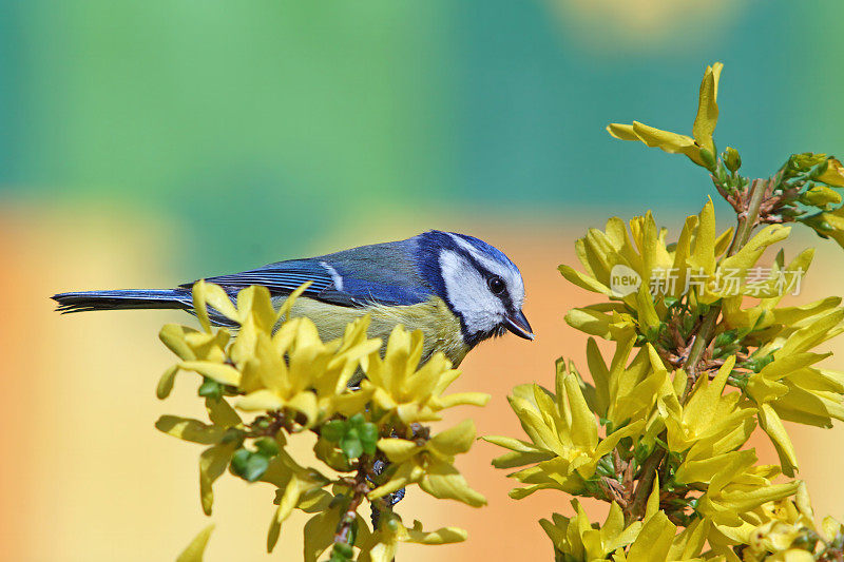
Camera-to-bird located at column 377, row 289 range (cm)? Return JSON.
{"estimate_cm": 28.4}
Quick one: the surface at column 628, row 269 or the surface at column 443, row 251, which is farther out from the camera? Return JSON.
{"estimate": "surface at column 443, row 251"}
Estimate the distance from the camera to the surface at column 619, row 396. (in cm) Return JSON.
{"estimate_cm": 16.3}
